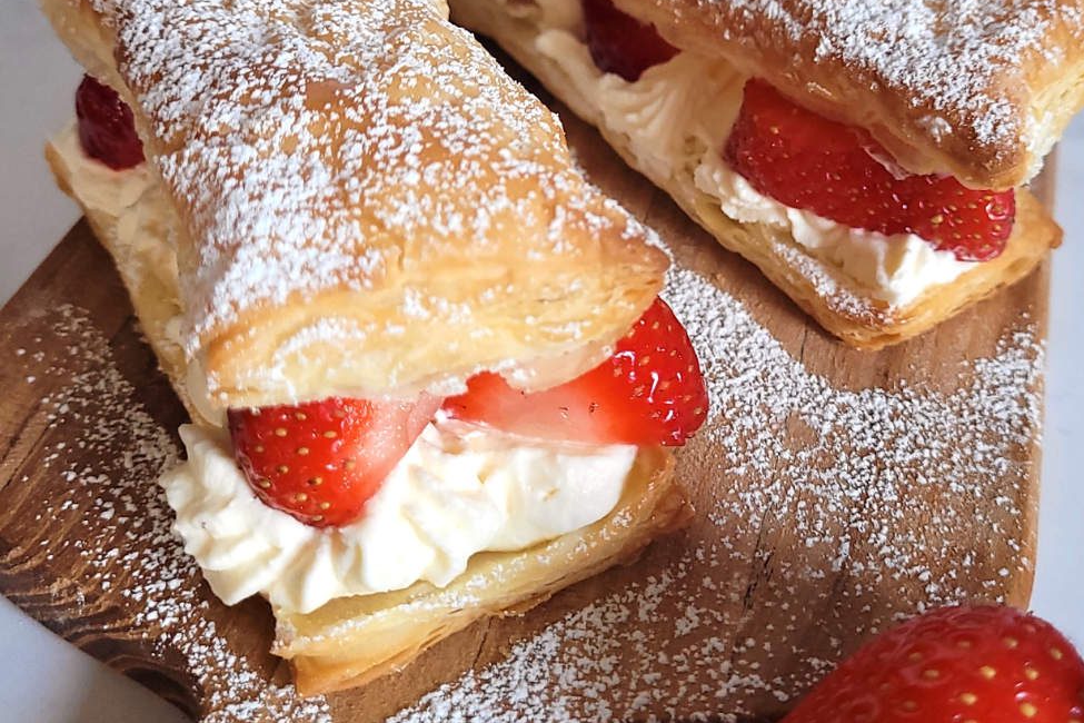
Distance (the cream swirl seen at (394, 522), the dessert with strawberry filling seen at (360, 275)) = 1.2 in
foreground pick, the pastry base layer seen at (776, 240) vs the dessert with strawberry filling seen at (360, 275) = the dessert with strawberry filling
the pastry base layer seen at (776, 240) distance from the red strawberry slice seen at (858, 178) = 0.6 in
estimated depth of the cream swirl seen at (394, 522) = 10.3 in
